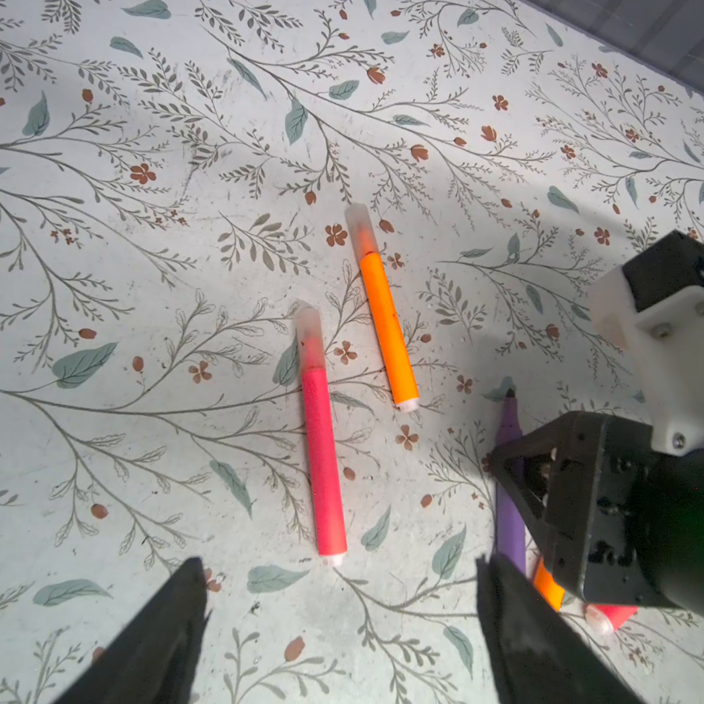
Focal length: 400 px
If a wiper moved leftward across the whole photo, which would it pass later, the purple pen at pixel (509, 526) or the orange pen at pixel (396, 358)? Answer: the orange pen
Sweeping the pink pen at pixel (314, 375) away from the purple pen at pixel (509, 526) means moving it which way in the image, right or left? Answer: left
